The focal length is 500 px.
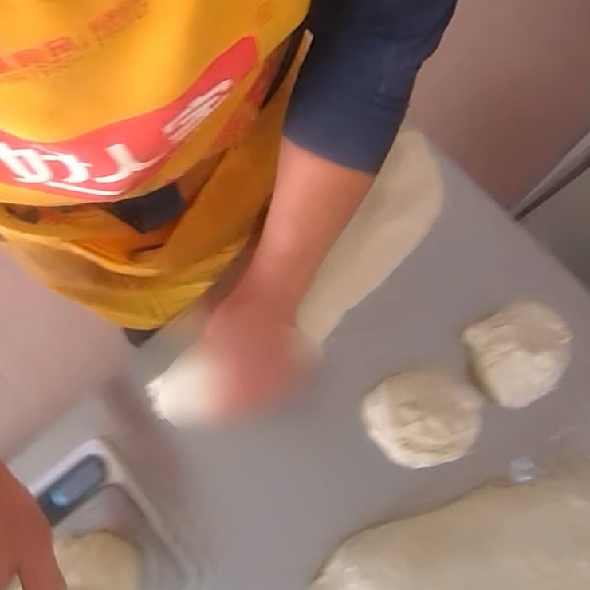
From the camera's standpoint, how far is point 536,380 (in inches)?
18.99

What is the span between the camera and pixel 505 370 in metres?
0.498

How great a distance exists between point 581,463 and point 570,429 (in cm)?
3.4

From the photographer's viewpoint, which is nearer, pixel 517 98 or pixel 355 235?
pixel 355 235

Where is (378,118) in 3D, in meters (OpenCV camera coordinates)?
(0.062, -0.132, 0.374)

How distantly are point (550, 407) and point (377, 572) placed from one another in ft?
0.775

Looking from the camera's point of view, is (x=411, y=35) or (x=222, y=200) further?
(x=222, y=200)

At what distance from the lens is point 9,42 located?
17.7cm

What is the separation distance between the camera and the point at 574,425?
0.494m

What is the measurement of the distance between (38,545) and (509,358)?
0.426 m

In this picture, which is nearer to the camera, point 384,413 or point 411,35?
point 411,35

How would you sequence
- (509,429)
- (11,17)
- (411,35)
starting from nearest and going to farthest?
1. (11,17)
2. (411,35)
3. (509,429)

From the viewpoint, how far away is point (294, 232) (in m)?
0.402

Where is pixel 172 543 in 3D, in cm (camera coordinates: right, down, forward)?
(-11.7, 23.7, 47.6)

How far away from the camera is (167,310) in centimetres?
72.4

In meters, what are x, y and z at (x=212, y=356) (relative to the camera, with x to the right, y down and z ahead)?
(-0.077, 0.058, 0.465)

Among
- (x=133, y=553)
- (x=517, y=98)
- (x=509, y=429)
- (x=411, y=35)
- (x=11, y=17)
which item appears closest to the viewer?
(x=11, y=17)

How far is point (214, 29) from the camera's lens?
22.0 cm

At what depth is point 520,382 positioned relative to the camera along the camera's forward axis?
0.490 meters

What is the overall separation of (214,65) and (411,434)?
1.205ft

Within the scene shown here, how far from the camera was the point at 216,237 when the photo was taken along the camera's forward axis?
0.561m

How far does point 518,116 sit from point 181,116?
212.5cm

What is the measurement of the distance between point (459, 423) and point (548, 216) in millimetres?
613
